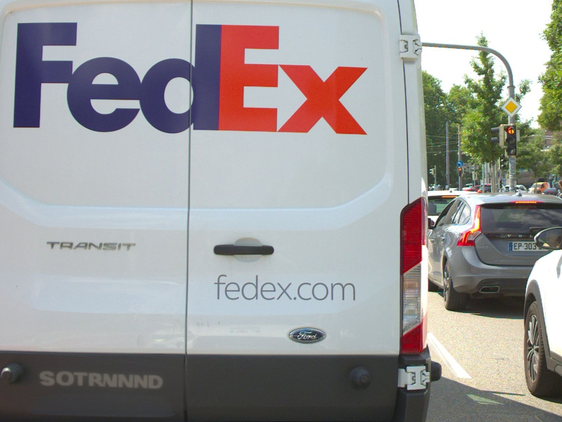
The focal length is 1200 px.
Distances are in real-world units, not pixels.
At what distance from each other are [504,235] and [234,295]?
388 inches

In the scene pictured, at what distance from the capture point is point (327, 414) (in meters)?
4.68

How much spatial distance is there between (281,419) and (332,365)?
290mm

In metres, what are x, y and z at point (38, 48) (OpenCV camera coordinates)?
(-0.98, -0.65, 4.87)

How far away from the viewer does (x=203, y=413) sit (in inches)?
185

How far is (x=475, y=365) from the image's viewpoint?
10449 mm

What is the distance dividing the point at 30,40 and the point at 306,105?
3.76 ft

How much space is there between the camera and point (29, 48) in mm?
4867

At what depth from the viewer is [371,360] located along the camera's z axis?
477 centimetres

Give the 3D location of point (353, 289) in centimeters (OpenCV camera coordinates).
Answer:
(29, 31, 477)

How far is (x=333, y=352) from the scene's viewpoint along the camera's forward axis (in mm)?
4715

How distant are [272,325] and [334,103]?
91 cm

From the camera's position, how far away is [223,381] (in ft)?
15.5

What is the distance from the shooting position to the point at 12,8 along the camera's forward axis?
16.1ft

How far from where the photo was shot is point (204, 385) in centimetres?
469

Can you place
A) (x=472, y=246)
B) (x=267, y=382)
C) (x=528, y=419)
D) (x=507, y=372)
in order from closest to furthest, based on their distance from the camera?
(x=267, y=382), (x=528, y=419), (x=507, y=372), (x=472, y=246)

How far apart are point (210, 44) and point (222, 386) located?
134 cm

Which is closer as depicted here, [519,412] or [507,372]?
[519,412]

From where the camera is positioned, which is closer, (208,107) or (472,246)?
(208,107)

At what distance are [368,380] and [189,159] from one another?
1.12 meters

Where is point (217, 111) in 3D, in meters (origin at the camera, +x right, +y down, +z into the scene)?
(-0.25, -0.39, 4.79)

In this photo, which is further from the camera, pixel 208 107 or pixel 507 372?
pixel 507 372

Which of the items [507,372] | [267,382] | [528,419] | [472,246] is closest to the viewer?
[267,382]
